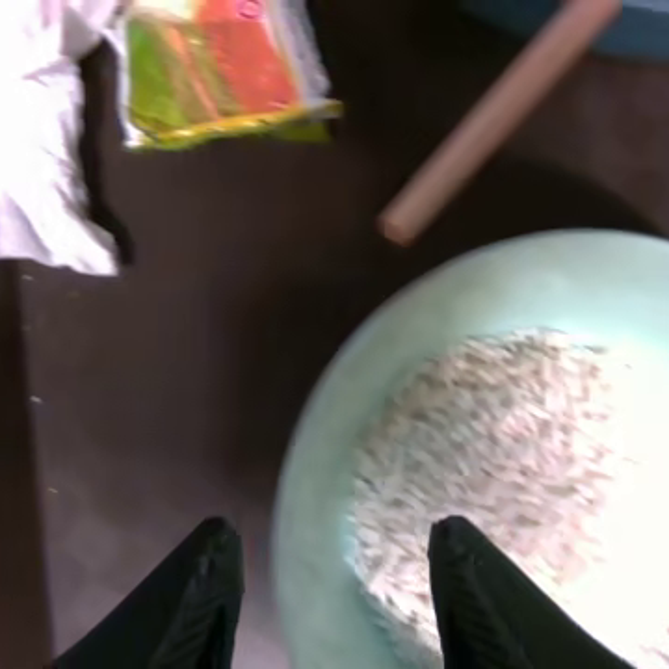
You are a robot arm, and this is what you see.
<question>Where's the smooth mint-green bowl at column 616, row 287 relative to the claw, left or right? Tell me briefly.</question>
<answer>Pretty sure it's right.</answer>
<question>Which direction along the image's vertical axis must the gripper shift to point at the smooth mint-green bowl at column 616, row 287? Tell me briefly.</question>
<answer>Direction: up.</answer>
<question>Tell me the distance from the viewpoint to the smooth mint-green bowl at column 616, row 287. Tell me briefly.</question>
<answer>I'd estimate 13.4cm.</answer>
